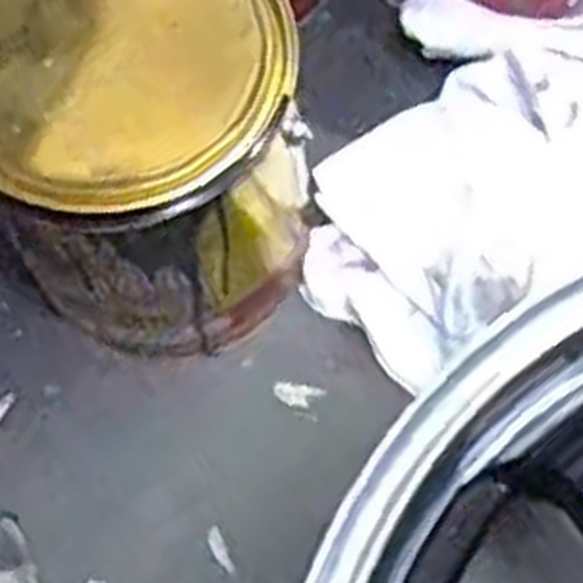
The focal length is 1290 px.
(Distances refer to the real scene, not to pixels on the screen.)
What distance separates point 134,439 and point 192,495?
4.4cm

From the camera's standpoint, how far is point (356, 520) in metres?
0.481

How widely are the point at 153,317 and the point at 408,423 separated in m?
0.193

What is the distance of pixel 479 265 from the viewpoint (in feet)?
2.162

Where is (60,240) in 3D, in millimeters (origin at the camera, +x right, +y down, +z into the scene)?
(-103, -23, 573)

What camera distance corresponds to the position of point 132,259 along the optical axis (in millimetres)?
578

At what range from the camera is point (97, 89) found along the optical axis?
0.553m

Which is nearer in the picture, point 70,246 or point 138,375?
point 70,246

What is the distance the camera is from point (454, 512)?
52.6 cm

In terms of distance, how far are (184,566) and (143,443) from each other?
2.72 inches

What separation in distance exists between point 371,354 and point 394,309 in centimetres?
2.8

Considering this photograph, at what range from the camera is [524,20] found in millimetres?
746

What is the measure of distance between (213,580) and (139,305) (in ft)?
0.537

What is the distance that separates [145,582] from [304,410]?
12.3 centimetres

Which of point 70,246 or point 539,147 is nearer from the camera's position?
point 70,246

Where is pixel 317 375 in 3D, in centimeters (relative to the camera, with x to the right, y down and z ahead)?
(1.4, 4.6, 72.0)

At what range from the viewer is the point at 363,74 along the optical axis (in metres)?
0.776

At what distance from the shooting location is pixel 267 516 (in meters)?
0.705

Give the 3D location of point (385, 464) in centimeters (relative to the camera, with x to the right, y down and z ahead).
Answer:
(3.5, 6.3, 48.5)

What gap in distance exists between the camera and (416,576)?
518 mm
